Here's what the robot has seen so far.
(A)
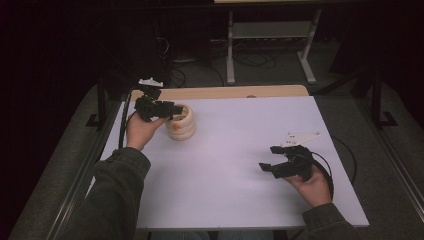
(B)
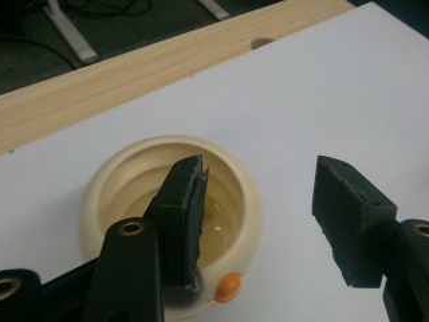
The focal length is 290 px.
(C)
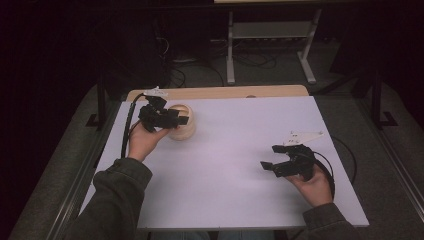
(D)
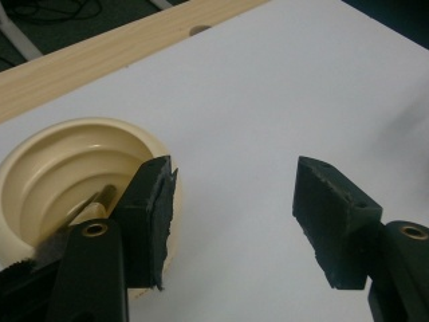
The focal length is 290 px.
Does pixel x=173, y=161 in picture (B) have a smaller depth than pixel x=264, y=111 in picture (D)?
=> Yes.
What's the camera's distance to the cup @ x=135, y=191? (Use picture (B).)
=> ~216 millimetres.
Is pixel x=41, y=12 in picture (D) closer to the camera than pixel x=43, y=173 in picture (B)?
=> No.
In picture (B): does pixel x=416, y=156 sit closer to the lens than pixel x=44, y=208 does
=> No.
